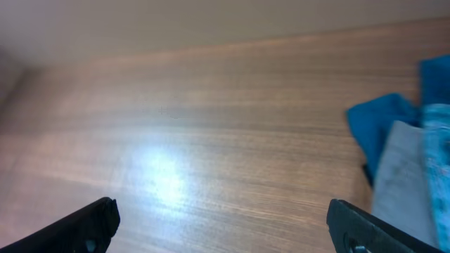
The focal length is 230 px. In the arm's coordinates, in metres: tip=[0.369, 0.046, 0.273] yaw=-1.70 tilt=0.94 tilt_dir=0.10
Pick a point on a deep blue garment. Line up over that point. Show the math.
Deep blue garment: pixel (373, 115)
Where the gripper would land: (280, 234)
Gap right in the picture ≈ 0.164 m
Gap up in the picture ≈ 0.168 m
Picture right, in the arm's axes = (cos(yaw), sin(yaw)) = (cos(-1.70), sin(-1.70)) = (-0.129, -0.992)
Picture up, in the arm's axes = (-sin(yaw), cos(yaw)) = (0.992, -0.129)
Move = gap right × picture right + gap up × picture up = 0.164 × (-0.129, -0.992) + 0.168 × (0.992, -0.129) = (0.145, -0.184) m
Target = tip + move = (0.369, 0.046) + (0.145, -0.184) = (0.514, -0.138) m
Length of the move = √(0.145² + (-0.184)²) = 0.234 m
Already lined up (within 0.02 m)? 0.234 ≥ 0.02, so no
